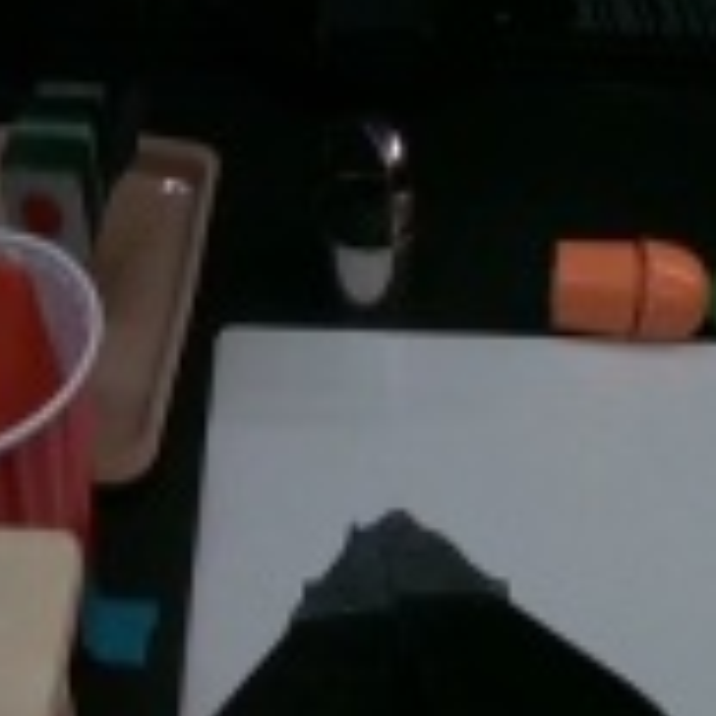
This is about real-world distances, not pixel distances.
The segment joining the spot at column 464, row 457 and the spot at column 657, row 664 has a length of 111 millimetres.
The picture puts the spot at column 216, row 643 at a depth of 412 millimetres.
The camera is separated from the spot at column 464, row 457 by 477 millimetres.
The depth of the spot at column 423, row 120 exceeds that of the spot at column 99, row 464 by 191 millimetres.
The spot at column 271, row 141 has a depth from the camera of 645 millimetres.
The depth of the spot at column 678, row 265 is 518 millimetres.
